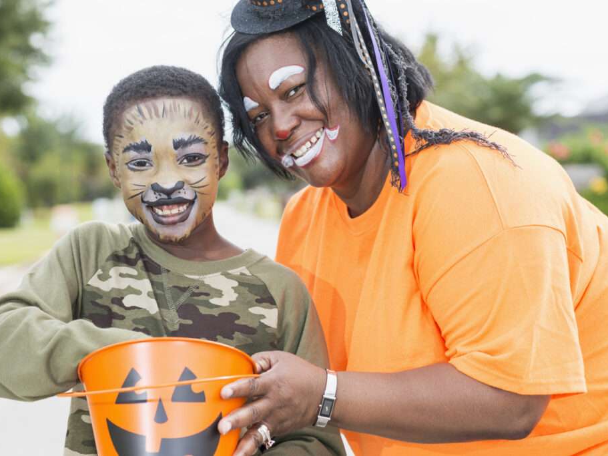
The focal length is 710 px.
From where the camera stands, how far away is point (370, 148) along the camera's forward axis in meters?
2.64

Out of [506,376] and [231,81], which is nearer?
[506,376]

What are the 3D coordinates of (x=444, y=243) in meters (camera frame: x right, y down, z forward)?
(0.43, 0.05, 2.18)

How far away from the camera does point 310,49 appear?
8.06 ft

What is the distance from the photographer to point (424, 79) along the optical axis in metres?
2.72

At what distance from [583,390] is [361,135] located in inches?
44.4

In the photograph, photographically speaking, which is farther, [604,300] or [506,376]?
[604,300]

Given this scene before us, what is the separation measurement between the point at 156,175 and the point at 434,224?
0.91m

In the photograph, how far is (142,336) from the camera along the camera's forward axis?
204 centimetres

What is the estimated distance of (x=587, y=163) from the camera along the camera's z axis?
1285 cm

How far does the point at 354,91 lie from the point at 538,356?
1086 mm

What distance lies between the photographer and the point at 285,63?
2445mm

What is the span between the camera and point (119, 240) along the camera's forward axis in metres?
2.47

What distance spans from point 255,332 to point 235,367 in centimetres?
56

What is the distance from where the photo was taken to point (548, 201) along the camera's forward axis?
7.03ft

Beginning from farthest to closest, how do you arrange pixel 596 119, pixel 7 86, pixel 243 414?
pixel 596 119, pixel 7 86, pixel 243 414

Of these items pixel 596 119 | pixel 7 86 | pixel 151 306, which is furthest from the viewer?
pixel 596 119

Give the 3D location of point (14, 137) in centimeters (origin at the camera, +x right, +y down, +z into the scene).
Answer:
(-2263, -704, 5565)

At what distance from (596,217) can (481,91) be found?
1934 centimetres

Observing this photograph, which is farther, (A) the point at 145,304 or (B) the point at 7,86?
(B) the point at 7,86

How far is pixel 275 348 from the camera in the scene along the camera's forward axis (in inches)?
94.5

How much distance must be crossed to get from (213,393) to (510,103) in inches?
806

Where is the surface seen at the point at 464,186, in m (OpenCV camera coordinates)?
(0.50, -0.13, 2.19)
